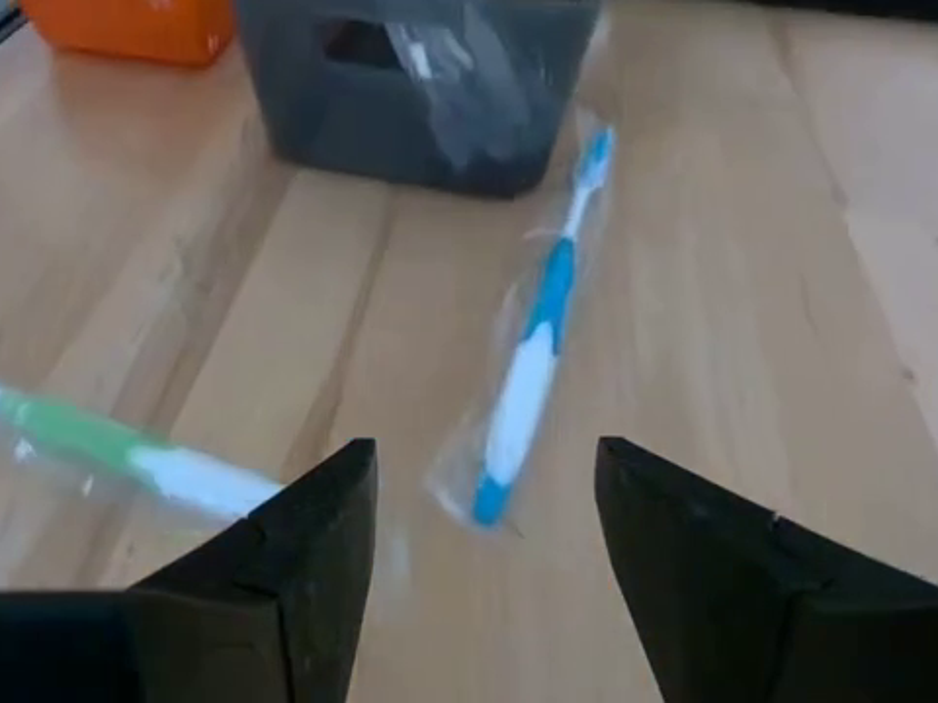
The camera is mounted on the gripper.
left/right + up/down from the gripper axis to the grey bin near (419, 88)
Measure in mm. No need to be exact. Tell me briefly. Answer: 13 millimetres left and 67 millimetres up, then it's aligned.
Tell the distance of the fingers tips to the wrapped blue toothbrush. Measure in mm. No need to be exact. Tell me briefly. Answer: 102 millimetres.
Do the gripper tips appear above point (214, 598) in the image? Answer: Yes.
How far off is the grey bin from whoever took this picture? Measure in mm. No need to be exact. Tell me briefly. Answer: Around 232 millimetres.
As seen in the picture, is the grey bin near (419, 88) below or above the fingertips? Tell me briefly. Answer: In the picture, the grey bin near (419, 88) is above the fingertips.
